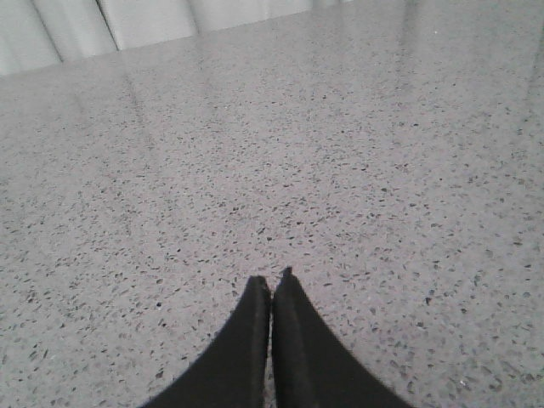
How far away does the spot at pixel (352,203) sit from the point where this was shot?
21.6 cm or so.
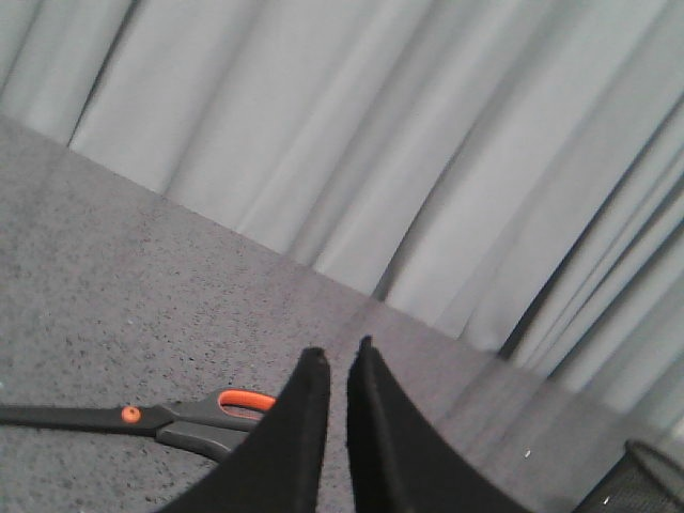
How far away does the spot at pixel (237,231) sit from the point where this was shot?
60.8 cm or so.
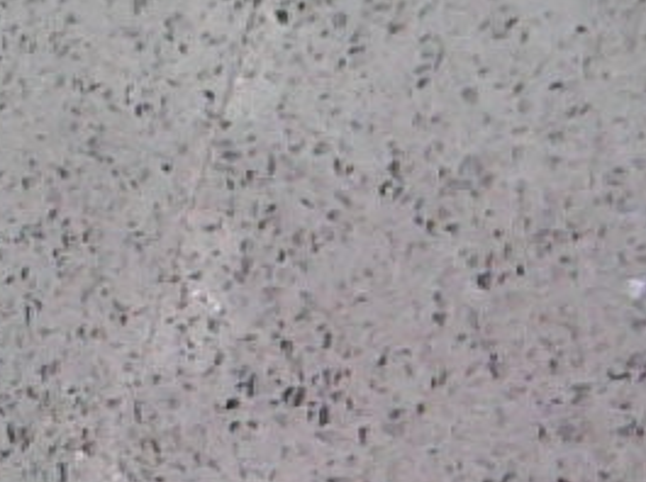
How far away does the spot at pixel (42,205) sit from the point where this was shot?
21.6 cm or so.
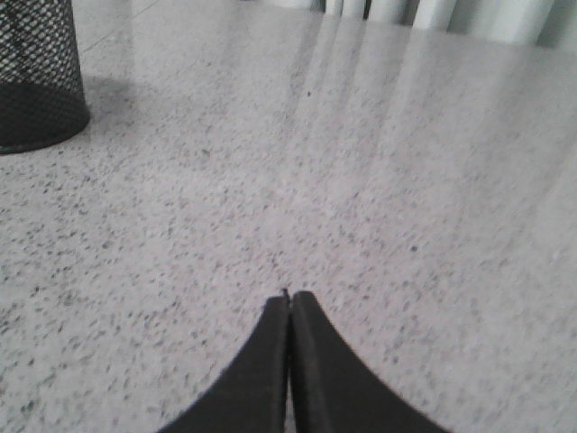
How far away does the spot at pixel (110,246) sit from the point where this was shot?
18.5 cm or so.
